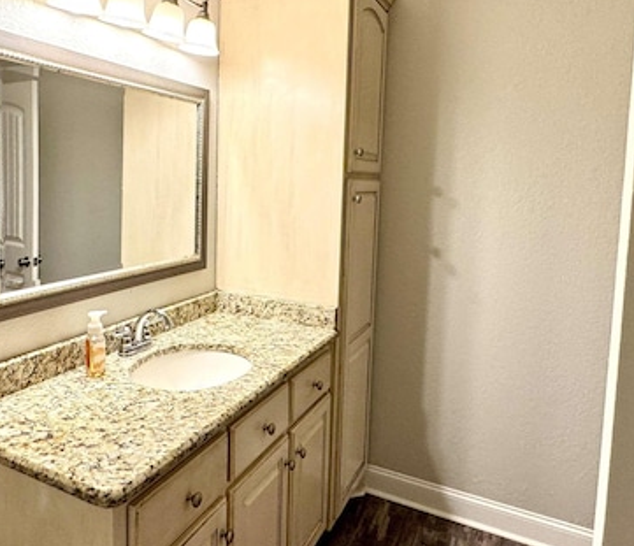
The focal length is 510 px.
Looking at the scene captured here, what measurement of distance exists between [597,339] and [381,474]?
3.45ft

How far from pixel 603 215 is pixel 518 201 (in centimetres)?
27

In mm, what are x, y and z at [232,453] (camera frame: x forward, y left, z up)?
(1280, 218, -440)

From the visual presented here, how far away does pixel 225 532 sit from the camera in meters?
1.29

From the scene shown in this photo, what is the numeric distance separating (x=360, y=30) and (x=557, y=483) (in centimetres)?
188

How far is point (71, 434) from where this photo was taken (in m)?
1.04

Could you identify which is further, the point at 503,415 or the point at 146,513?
the point at 503,415

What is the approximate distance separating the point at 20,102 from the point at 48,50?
0.16 metres

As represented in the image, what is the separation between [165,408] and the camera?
1.20 meters

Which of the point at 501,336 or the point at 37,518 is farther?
the point at 501,336

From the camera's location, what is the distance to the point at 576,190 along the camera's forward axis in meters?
2.02

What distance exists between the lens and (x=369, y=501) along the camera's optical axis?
2.44 meters

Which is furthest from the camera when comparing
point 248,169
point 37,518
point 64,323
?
point 248,169

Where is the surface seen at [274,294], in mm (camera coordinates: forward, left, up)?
(1999, 179, -75)

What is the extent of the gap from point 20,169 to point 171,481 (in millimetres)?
826

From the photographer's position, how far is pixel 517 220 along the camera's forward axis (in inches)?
82.8

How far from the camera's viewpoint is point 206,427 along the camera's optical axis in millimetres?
1121

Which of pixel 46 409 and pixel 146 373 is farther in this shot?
pixel 146 373

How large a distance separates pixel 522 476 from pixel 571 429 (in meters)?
0.28

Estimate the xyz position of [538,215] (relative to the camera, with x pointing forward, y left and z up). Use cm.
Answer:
(208, -81, 23)

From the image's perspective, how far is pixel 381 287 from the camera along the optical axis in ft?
7.63

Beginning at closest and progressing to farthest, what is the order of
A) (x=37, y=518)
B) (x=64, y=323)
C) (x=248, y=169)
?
(x=37, y=518) → (x=64, y=323) → (x=248, y=169)

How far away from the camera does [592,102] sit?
76.7 inches
